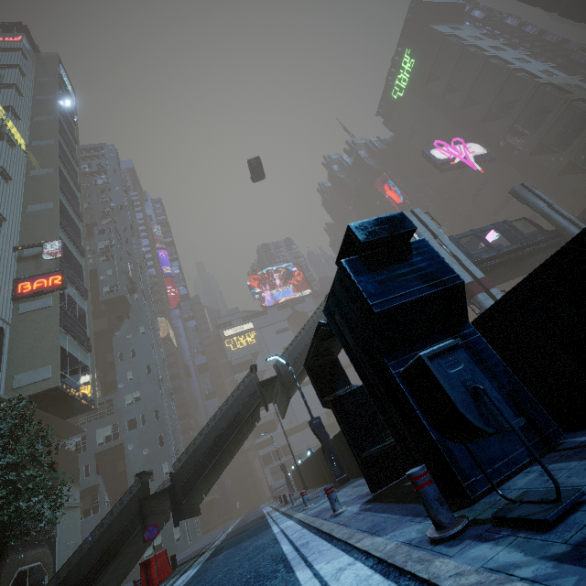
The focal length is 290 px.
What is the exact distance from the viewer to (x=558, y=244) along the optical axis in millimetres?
27250

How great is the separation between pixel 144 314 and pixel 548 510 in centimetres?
4619

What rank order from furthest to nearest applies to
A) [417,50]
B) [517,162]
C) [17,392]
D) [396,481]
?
1. [417,50]
2. [517,162]
3. [17,392]
4. [396,481]

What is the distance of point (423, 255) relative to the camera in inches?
194

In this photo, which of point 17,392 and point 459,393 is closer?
point 459,393

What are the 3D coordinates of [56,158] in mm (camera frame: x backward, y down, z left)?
(-32812, -15022, 26506)

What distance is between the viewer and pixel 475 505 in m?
3.34

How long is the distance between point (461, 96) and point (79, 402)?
8026cm

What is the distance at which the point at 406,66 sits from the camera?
230ft

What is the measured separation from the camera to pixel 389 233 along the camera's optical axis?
472 centimetres

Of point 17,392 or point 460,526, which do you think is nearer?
point 460,526

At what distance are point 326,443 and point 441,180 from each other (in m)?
85.1

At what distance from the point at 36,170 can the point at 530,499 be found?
4381cm

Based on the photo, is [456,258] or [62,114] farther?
[62,114]

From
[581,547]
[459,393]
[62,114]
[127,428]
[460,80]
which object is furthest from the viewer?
[460,80]

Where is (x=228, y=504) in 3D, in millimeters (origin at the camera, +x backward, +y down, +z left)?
(-59781, 43061, 13171)

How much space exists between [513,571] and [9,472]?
50.8 feet

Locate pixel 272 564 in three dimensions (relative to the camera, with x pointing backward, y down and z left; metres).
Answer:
(-5.45, 5.05, 0.38)

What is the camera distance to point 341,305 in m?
5.07

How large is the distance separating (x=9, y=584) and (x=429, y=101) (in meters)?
91.1

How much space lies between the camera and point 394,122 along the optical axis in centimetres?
7850

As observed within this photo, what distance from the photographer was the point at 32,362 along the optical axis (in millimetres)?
20016

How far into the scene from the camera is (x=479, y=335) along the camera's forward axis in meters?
4.70
